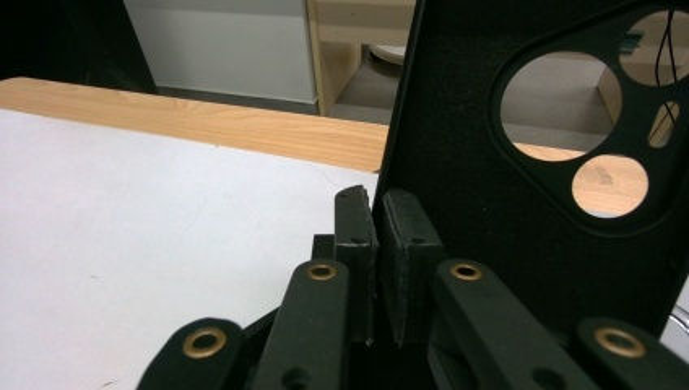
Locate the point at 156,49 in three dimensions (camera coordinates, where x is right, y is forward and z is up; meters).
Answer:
(-0.798, 1.502, 0.628)

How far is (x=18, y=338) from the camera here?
0.17m

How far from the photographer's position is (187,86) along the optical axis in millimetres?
1594

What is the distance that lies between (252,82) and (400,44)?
2.070 feet

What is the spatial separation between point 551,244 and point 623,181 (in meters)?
0.21

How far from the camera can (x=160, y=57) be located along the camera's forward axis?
1526 mm

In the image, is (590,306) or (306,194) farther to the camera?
(306,194)

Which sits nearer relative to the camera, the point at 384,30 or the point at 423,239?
the point at 423,239

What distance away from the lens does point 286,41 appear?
4.307ft

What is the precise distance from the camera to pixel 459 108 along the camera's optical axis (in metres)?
0.11

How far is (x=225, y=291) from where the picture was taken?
0.622 ft

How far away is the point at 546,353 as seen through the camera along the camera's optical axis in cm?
5.0

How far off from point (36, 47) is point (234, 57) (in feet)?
2.08

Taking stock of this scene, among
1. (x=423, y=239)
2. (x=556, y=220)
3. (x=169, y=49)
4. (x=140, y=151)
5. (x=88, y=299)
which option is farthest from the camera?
(x=169, y=49)

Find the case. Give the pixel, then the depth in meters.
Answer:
(478, 177), 0.115 meters

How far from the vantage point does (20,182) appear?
0.882ft

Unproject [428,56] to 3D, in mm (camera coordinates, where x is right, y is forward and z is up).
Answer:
(26, 106, 42)

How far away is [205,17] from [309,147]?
4.276ft
